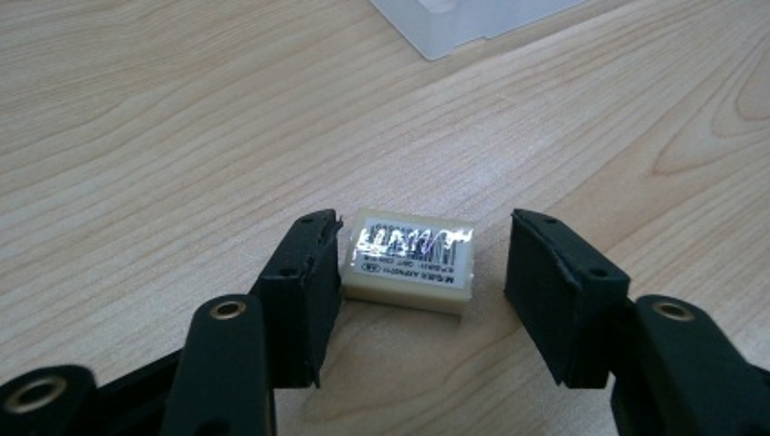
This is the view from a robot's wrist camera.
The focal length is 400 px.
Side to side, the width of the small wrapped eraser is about 1.3 in.
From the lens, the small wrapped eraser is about 4.0 in away.
